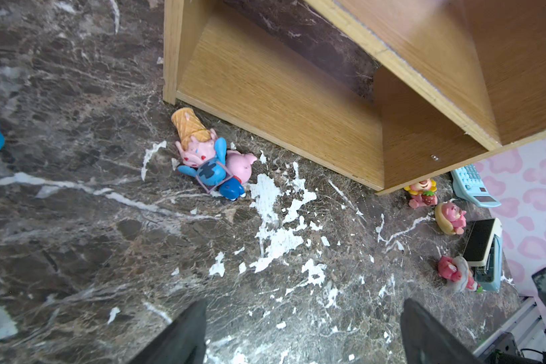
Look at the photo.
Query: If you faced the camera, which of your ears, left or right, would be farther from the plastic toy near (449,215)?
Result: Right
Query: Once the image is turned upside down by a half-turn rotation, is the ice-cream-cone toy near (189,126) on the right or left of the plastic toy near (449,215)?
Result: Right
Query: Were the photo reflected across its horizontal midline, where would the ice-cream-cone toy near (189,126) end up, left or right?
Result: Left
